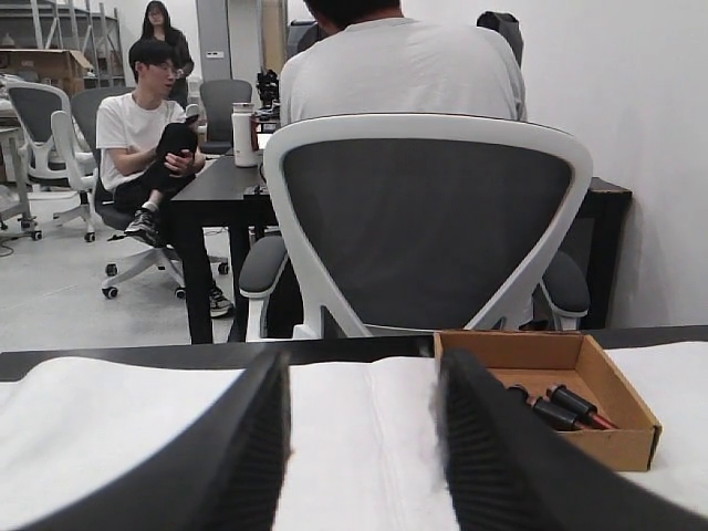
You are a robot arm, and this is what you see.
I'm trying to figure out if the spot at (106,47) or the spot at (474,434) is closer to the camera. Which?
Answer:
The spot at (474,434)
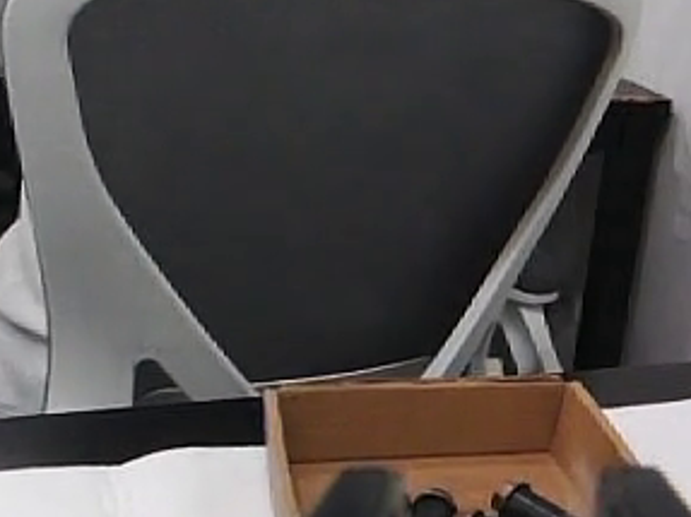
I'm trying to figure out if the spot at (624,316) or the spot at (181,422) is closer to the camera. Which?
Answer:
The spot at (181,422)
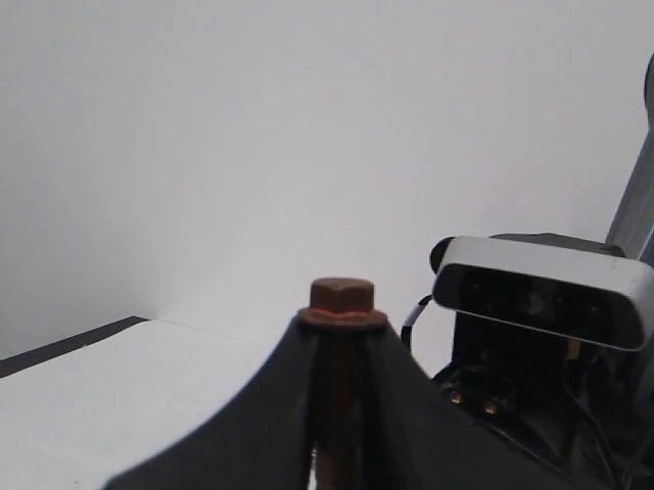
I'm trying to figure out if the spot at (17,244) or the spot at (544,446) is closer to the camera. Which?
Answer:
The spot at (544,446)
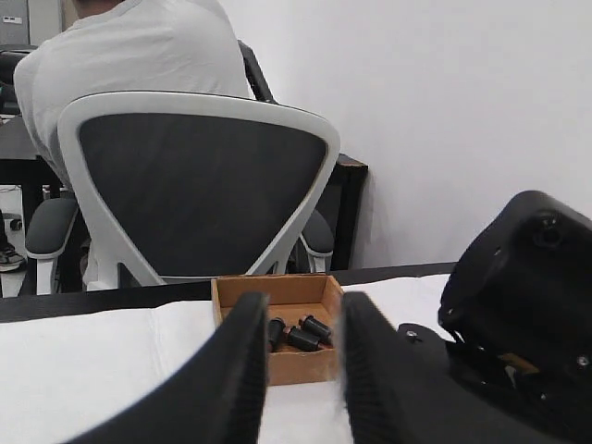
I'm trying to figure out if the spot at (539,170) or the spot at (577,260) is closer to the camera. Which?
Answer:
The spot at (577,260)
